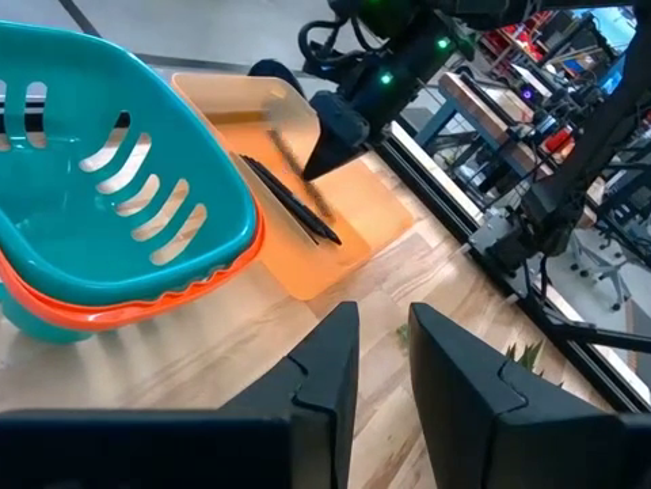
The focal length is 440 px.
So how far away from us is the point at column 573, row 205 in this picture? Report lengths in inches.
It's roughly 24.1 in from the lens.
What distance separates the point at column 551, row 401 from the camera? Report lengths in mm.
About 58 mm.
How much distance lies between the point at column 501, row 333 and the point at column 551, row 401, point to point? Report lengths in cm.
59.1 cm
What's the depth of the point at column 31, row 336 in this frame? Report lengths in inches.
Maybe 10.8 in.
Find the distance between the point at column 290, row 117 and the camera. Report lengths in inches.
Depth: 23.3 in.
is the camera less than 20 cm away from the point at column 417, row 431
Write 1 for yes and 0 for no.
0
